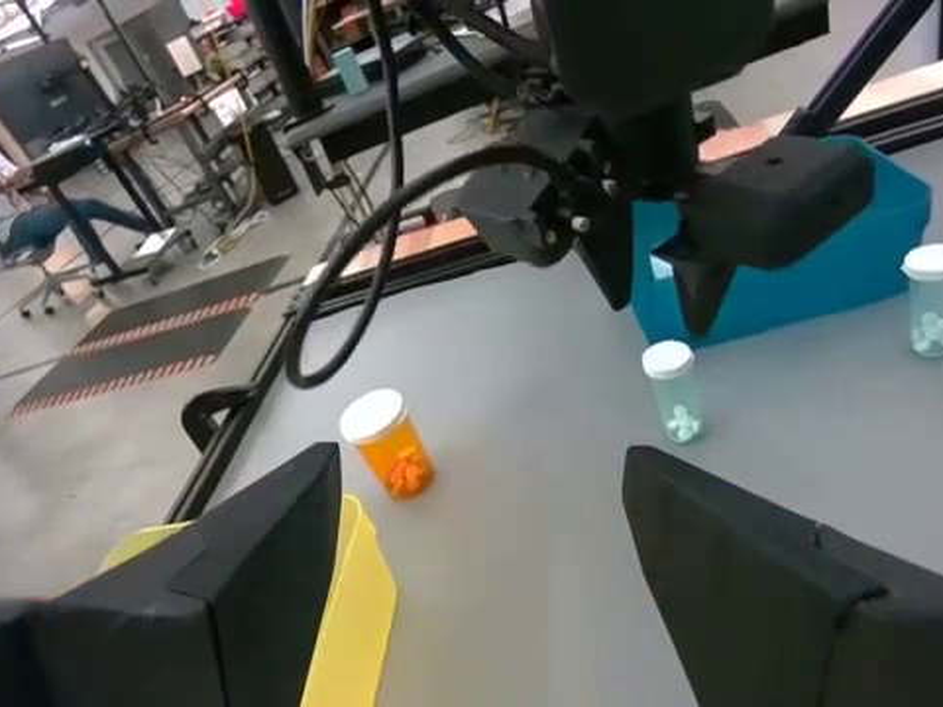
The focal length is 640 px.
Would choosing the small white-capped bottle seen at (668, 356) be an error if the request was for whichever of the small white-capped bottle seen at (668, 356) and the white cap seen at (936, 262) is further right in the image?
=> yes
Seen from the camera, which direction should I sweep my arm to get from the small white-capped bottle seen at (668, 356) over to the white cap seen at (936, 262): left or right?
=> right
